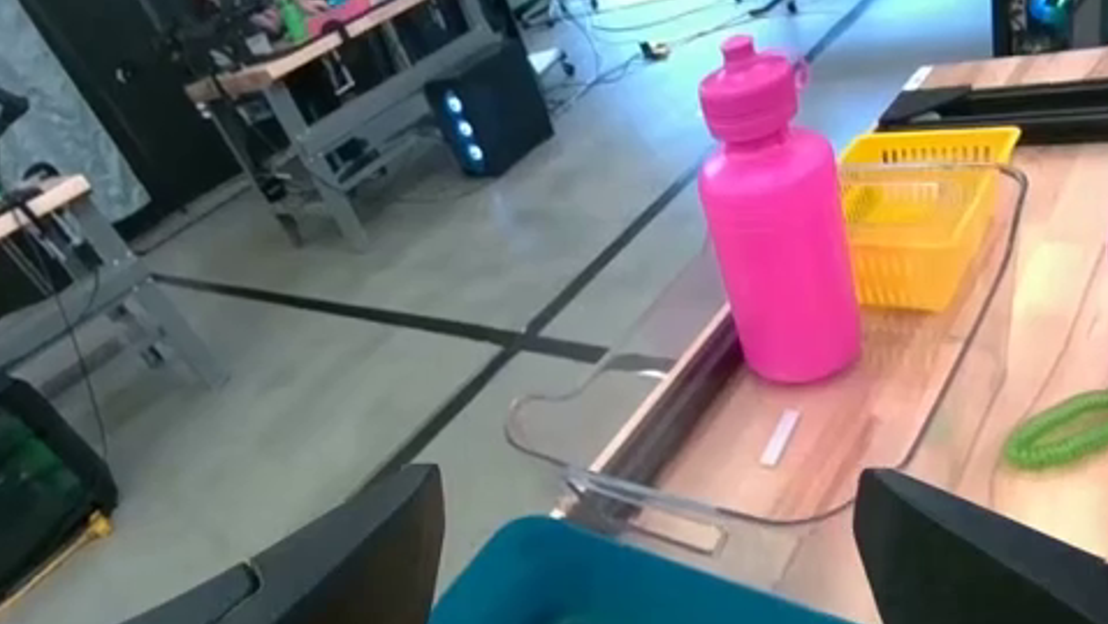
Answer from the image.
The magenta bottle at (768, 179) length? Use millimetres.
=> Looks like 191 mm.
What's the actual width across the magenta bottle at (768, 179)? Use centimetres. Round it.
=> Roughly 7 cm.
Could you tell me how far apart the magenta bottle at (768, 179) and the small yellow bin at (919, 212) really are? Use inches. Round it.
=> They're about 9 in apart.
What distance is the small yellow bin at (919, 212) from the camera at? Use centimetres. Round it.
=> The depth is 55 cm.
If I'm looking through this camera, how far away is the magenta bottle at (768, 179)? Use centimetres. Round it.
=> The magenta bottle at (768, 179) sits about 37 cm away.
